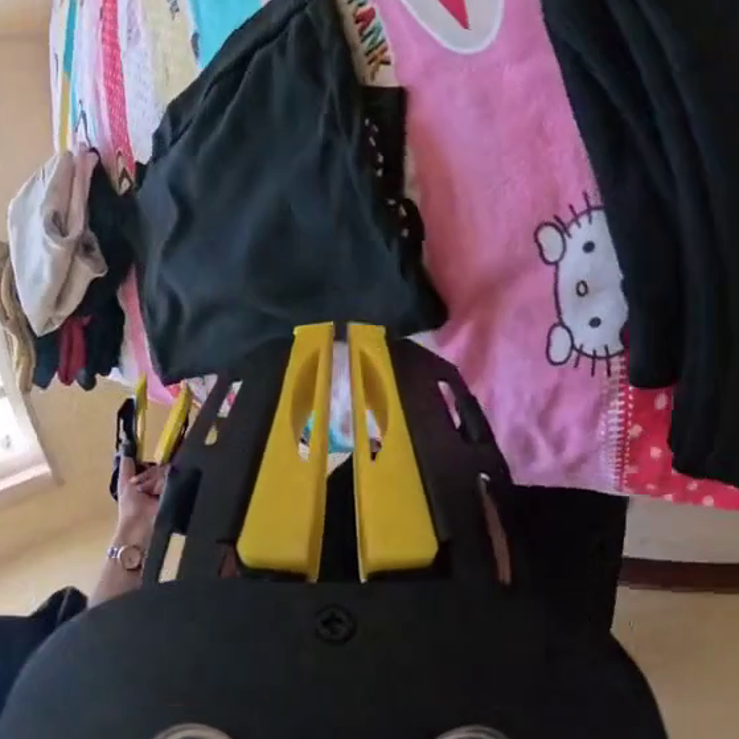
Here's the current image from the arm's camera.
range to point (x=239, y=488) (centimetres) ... 6.9
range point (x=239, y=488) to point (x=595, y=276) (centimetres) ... 17.1
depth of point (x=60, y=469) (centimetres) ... 109.1
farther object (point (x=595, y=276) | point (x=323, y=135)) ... point (x=323, y=135)
